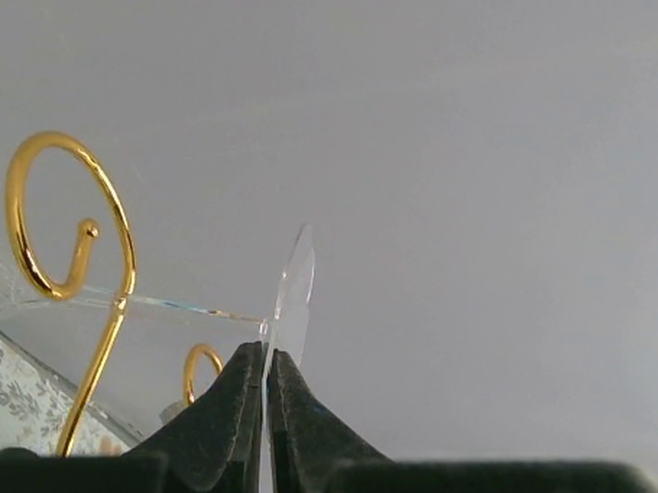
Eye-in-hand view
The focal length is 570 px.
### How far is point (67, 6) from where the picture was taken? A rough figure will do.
approx. 33 centimeters

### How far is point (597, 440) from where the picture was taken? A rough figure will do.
approx. 95 centimeters

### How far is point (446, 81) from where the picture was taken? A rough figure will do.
approx. 40 centimeters

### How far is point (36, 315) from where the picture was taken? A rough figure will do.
approx. 58 centimeters

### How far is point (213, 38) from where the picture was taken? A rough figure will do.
approx. 36 centimeters

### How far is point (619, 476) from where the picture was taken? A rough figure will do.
approx. 4 centimeters

